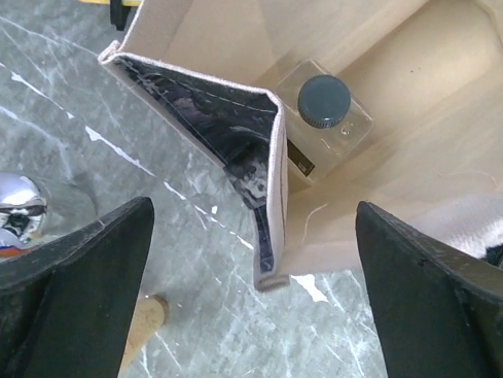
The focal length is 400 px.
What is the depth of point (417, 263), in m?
0.088
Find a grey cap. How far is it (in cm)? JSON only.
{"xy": [323, 102], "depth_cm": 27.1}
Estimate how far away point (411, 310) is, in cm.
9.1
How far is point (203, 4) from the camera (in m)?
0.212
